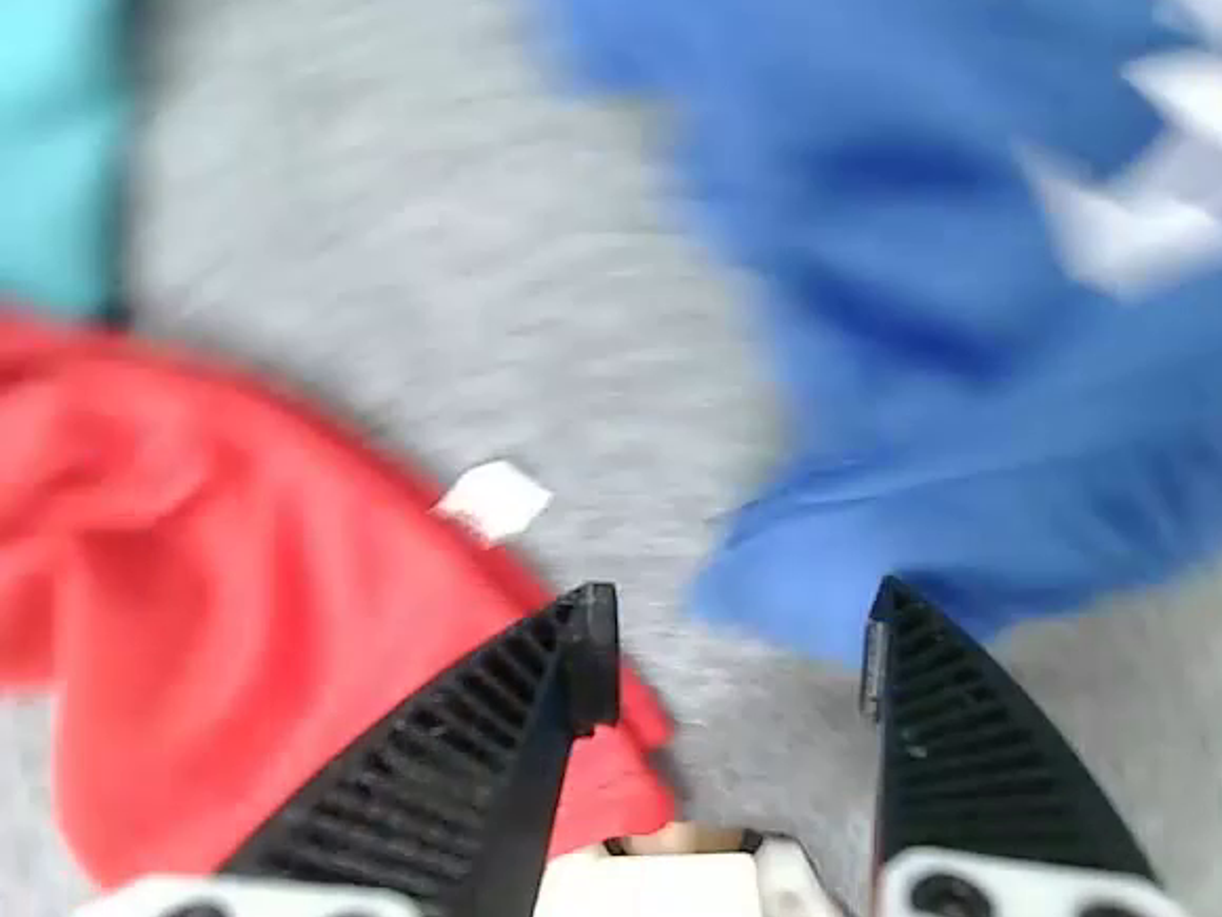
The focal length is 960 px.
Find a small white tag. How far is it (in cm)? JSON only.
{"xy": [489, 500], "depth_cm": 22.1}
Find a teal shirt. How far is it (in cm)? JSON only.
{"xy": [53, 114], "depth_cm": 18.8}
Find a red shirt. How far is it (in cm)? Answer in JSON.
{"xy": [192, 578], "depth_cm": 23.0}
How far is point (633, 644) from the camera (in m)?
0.235
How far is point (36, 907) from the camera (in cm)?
27.0
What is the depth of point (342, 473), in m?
0.219
